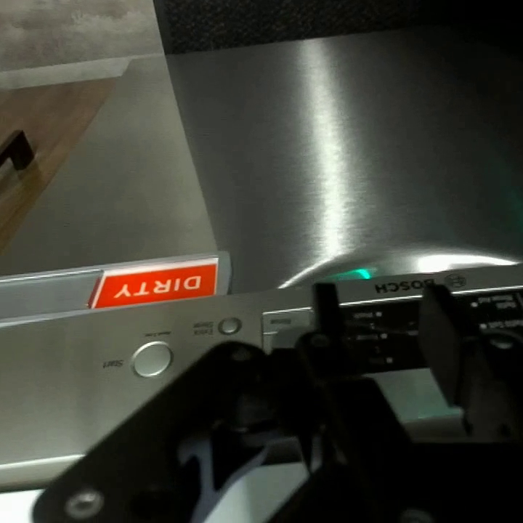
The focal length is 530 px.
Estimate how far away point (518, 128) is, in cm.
50.7
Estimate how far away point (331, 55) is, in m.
0.773
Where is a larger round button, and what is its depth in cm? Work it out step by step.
Location: (151, 360)
Opposite edges: (132, 366), (171, 353)
Span in pixels = √((171 - 132)² + (366 - 353)²) = 41 px
Real span ≈ 2.2 cm
Distance = focal length × real span / span in pixels = 530 × 2.2 / 41 = 28.4 cm
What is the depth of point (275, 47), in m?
0.845
